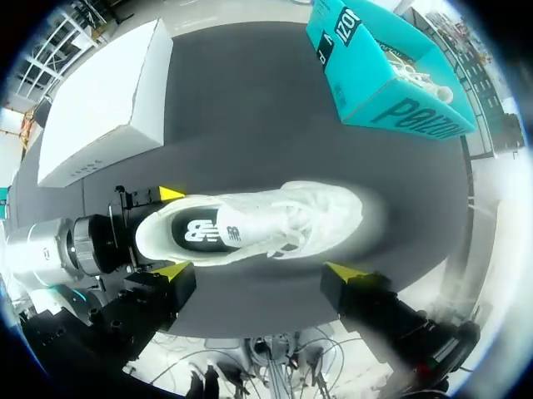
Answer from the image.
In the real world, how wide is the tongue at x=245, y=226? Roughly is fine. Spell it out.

four centimetres

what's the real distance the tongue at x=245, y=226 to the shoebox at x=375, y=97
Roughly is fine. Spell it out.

twenty-four centimetres

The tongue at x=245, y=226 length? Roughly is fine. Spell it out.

seven centimetres

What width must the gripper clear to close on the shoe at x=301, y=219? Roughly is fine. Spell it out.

seven centimetres

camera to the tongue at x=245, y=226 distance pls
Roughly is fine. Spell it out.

nineteen centimetres

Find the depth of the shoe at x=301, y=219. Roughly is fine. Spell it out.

eighteen centimetres

